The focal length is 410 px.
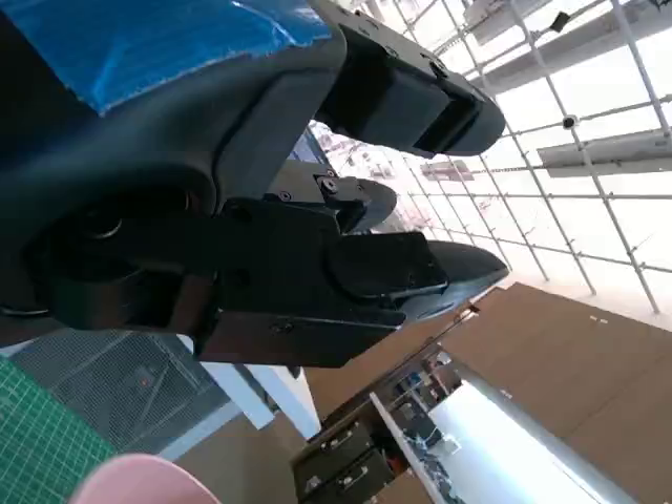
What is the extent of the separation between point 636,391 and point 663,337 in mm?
398

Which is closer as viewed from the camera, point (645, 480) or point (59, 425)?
point (59, 425)

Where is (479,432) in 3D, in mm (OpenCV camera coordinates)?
(937, 1150, 2650)

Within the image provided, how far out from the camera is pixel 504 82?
9.231ft

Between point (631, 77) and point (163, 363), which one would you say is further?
point (631, 77)

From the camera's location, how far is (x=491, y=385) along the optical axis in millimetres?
2497

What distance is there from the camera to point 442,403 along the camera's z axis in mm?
3031

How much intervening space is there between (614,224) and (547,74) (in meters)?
1.057

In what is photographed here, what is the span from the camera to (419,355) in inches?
137.54

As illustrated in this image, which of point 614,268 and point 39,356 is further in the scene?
point 614,268

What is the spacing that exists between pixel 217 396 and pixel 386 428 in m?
1.937

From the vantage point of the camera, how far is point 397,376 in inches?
136.68

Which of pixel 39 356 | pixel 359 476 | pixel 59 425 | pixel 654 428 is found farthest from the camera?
pixel 359 476

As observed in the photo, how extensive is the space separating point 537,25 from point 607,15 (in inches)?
16.52

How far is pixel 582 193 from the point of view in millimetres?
2794

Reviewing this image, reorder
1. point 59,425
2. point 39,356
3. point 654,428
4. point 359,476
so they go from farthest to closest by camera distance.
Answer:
1. point 359,476
2. point 654,428
3. point 39,356
4. point 59,425

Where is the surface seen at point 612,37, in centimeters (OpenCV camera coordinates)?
(138.8, -108.5, 203.6)

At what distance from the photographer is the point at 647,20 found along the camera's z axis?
1886 mm

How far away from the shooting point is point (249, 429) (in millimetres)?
2773

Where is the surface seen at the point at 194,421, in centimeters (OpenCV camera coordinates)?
(-45.3, 54.1, 132.6)

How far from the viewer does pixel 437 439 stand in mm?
2756

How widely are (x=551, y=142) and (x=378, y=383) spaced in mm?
2247

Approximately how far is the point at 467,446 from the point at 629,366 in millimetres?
1062
